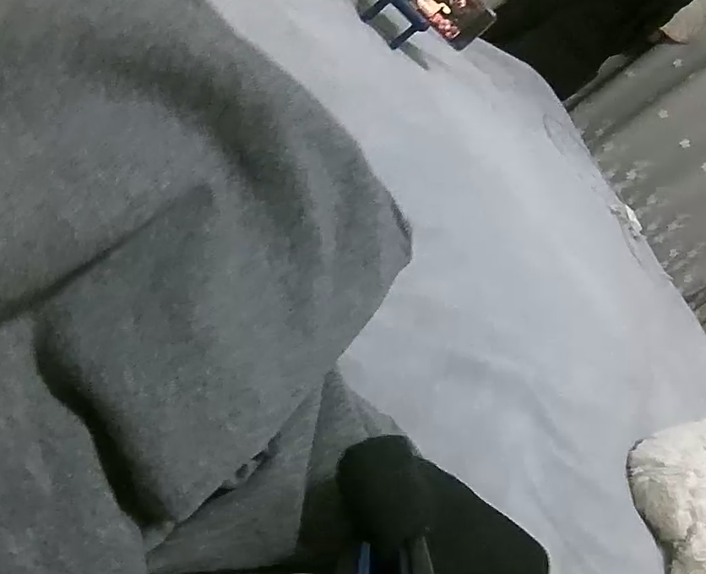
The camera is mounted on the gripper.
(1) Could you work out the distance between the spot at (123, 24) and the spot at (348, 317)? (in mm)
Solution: about 98 mm
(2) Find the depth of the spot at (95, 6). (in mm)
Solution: about 98 mm
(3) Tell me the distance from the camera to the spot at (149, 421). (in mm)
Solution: about 109 mm
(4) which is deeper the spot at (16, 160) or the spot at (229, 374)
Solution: the spot at (229, 374)
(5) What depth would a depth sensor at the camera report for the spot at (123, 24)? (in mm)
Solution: about 102 mm
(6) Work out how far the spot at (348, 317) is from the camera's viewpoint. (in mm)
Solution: about 171 mm
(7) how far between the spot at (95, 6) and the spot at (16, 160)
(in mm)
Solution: about 34 mm
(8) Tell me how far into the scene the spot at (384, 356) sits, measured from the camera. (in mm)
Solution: about 269 mm
